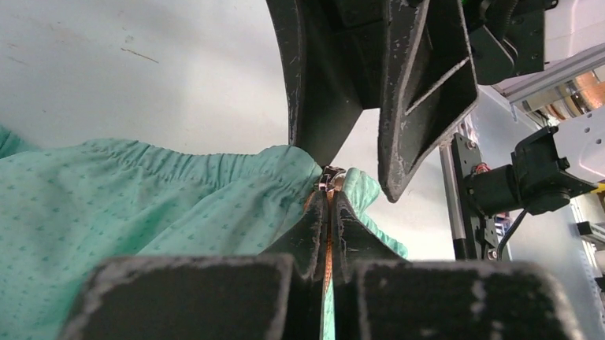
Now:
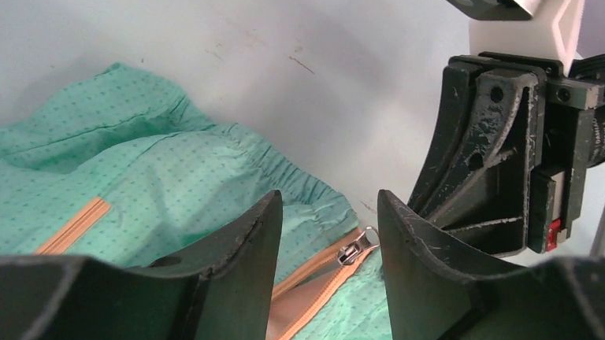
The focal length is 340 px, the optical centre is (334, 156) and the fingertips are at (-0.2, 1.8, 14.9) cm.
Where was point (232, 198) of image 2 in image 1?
[111, 214]
